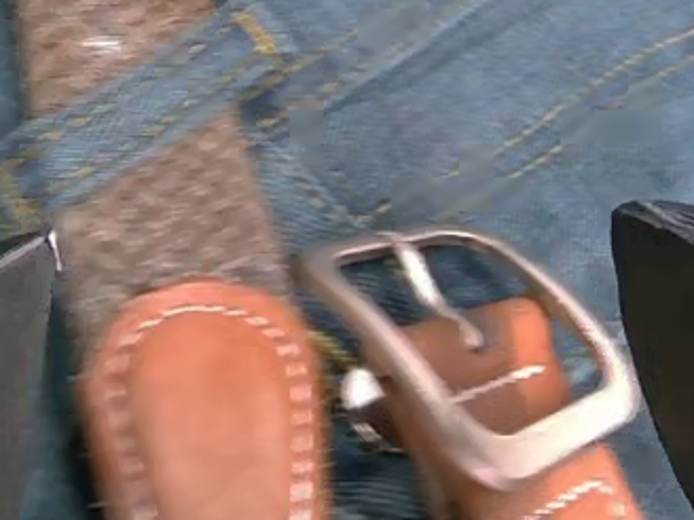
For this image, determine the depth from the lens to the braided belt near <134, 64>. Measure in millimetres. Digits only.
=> 127
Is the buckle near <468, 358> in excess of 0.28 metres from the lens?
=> No.
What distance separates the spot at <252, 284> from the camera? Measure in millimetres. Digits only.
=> 123
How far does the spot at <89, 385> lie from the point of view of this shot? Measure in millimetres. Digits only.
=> 106
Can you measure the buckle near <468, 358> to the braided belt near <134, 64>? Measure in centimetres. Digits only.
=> 6.9
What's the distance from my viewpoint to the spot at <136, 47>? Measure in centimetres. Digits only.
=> 12.8
